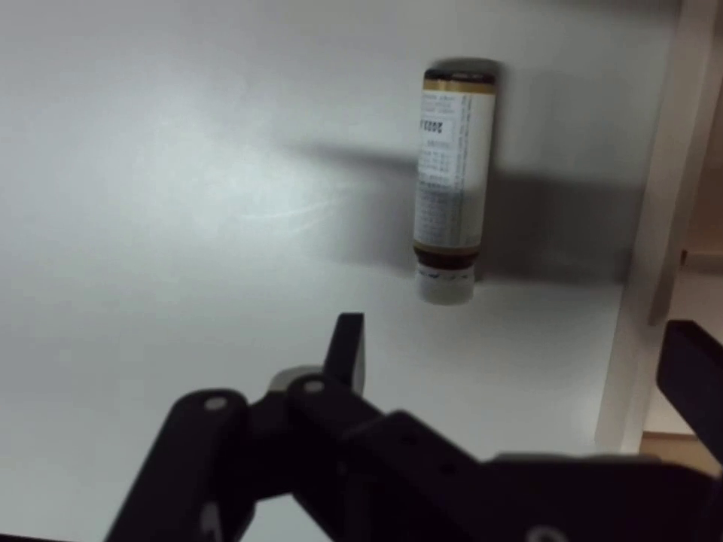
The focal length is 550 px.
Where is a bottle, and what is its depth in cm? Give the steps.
Position in the image: (457, 89)
Opposite edges: (443, 303), (460, 70)
Size in pixels = sqrt((460 - 443)^2 + (303 - 70)^2) = 234 px
Actual size ≈ 7.8 cm
Distance from the camera = focal length * actual size / size in pixels = 550 * 7.8 / 234 = 18.3 cm
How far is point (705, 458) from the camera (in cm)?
23.4
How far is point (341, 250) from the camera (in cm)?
21.2
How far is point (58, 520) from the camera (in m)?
0.259
